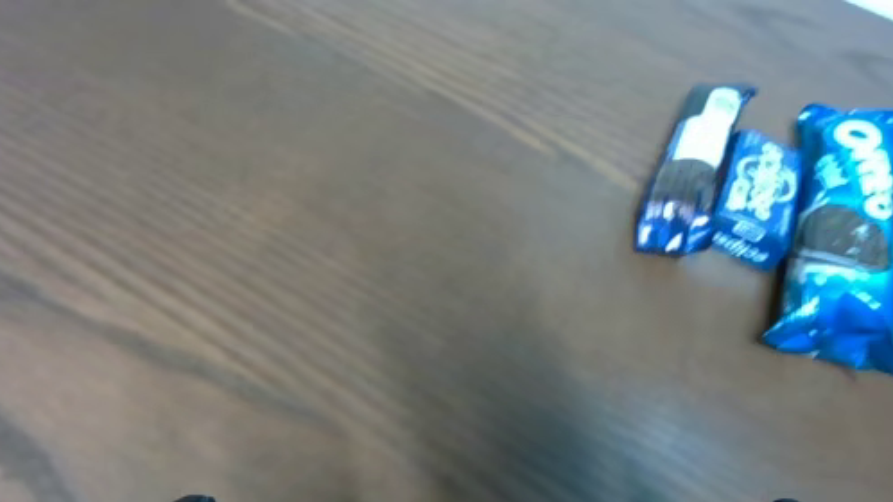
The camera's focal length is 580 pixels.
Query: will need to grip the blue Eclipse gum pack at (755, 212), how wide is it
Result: 1.4 inches
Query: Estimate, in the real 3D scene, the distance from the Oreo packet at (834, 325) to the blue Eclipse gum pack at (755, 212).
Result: 2.6 inches
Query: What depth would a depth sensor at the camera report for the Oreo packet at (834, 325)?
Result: 9.2 inches
